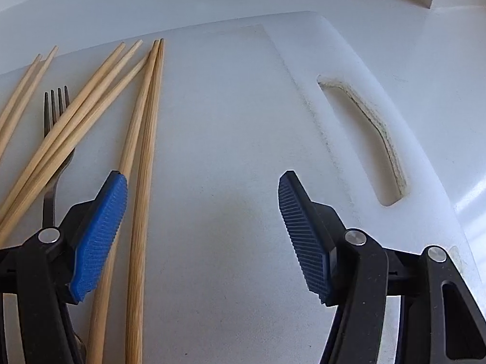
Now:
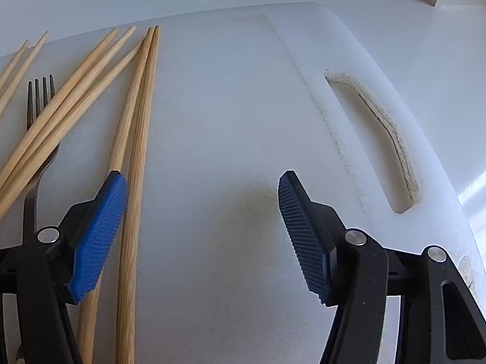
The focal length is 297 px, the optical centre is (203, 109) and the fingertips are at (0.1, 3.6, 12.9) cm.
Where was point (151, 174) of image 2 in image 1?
[159, 174]
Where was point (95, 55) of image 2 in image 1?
[105, 66]
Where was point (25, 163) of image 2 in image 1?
[43, 167]
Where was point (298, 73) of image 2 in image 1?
[290, 78]
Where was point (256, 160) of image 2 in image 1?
[255, 161]
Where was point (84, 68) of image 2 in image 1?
[96, 79]
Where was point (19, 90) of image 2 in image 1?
[35, 100]
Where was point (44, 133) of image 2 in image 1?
[60, 139]
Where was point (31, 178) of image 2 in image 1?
[49, 180]
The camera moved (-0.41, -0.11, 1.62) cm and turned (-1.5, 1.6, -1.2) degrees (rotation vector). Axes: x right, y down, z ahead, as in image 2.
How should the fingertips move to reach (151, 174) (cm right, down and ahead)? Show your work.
Same point in image 1: (159, 174)
Lens distortion: too large to triangulate
Estimated depth ≈ 13.7 cm
Right of the camera = (x - centre x) × depth / focal length = (151 - 203) × 13.7 / 297 = -2.4 cm
Down from the camera = (y - centre y) × depth / focal length = (174 - 109) × 13.7 / 297 = 3.0 cm
Offset = (right, down, depth) - fingertips = (-2.4, 3.0, 13.7) - (0.1, 3.6, 12.9) = (-2.5, -0.6, 0.8) cm
Between the fingers? maybe
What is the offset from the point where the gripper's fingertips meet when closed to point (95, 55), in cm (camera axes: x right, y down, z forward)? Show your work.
Same point in image 1: (105, 66)
Lens distortion: small
With the camera's turn undone = (105, 66) rotated by (1.5, -1.6, 1.2) degrees = (96, 55)
Disparity in x = 96 - 95 = 1 px, too small to triangulate
Estimated depth ≈ 17.4 cm
Right of the camera ≈ -6.7 cm
Down from the camera ≈ -3.4 cm
Offset = (right, down, depth) - fingertips = (-6.7, -3.4, 17.4) - (0.1, 3.6, 12.9) = (-6.8, -7.0, 4.5) cm
Between the fingers? no
